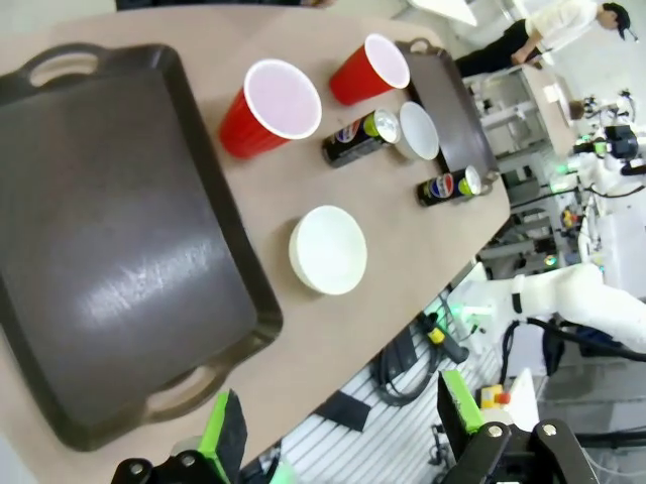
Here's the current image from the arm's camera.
how wide would u say the black can at <378, 130> is
Use a full sentence.
Answer: Measured across, the black can at <378, 130> comes to 4.6 centimetres.
The black can at <378, 130> is how far from the camera? Use a full sentence.
Answer: In camera coordinates, the black can at <378, 130> has a depth of 45.1 centimetres.
